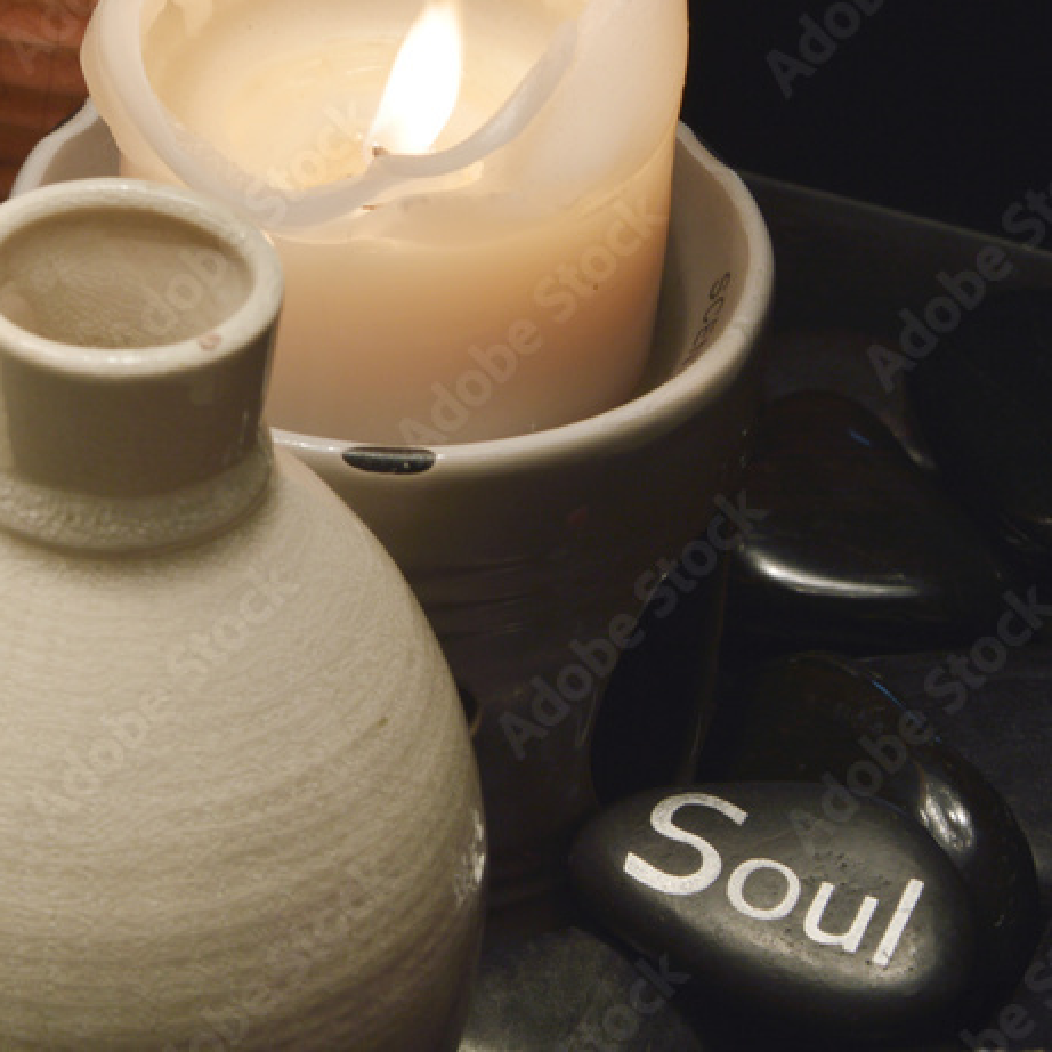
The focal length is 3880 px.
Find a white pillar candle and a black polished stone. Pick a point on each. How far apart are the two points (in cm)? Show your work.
White pillar candle: pixel (484, 99), depth ≈ 50.6 cm
Black polished stone: pixel (897, 772), depth ≈ 48.7 cm
Difference in the image plane ≈ 9.9 cm
Depth difference = 50.6 − 48.7 = 1.9 cm
Total distance = √(difference in the image plane² + depth difference²) = √(9.9² + 1.9²) = 10.1 cm
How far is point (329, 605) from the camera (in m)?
0.40
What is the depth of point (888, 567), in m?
0.53
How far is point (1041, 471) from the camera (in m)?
0.55
